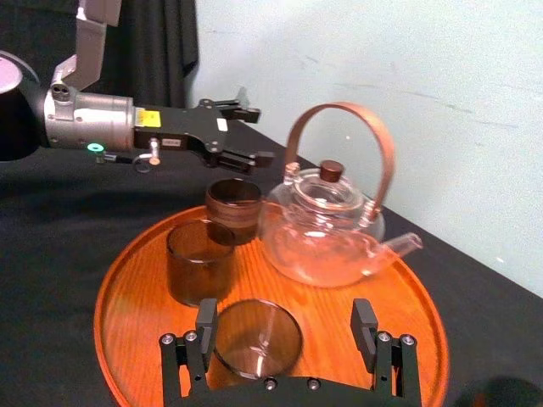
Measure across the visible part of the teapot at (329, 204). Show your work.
Actual size ≈ 18.8 cm
Opposite edges: (304, 113), (352, 282)
Size in pixels = sqrt((352 - 304)^2 + (282 - 113)^2) = 176 px
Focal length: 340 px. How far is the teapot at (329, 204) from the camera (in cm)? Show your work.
Depth = focal length * actual size / size in pixels = 340 * 18.8 / 176 = 36.3 cm
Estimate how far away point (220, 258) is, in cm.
30.4
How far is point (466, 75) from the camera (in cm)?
42.5
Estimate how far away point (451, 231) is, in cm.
48.7
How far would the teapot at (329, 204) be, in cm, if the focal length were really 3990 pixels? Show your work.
Depth = focal length * actual size / size in pixels = 3990 * 18.8 / 176 = 426.2 cm
